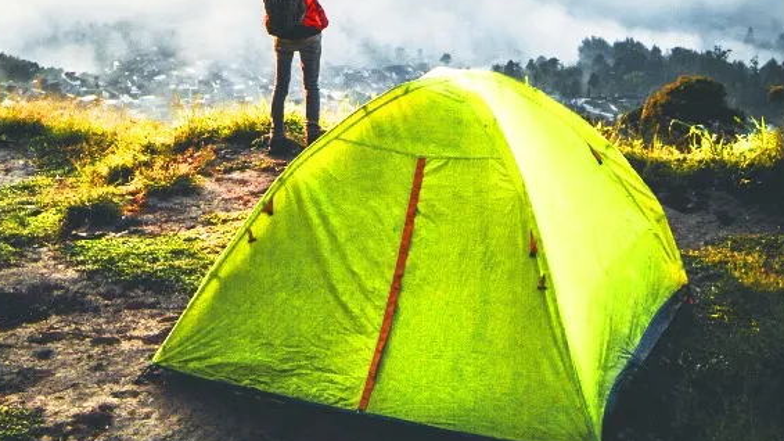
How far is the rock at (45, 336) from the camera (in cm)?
705.1
